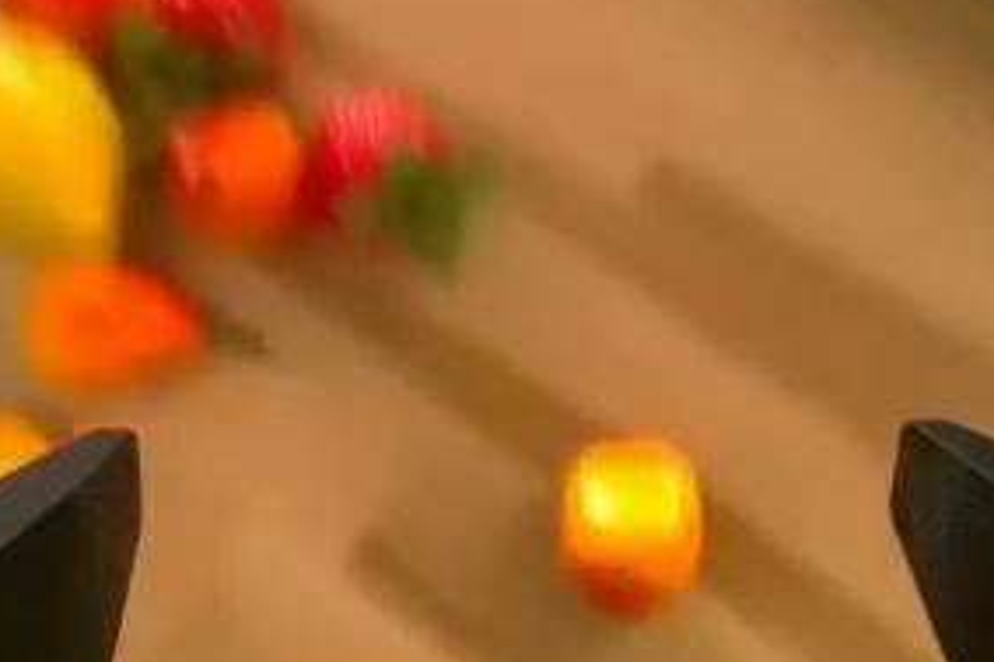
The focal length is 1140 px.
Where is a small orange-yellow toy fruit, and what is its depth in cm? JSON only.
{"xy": [631, 516], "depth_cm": 21.6}
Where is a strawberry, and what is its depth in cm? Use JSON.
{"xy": [390, 183], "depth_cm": 22.0}
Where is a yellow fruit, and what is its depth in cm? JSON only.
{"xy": [8, 110], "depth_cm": 22.6}
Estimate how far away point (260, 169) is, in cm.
22.7
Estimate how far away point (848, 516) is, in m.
0.233
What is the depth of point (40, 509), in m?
0.083
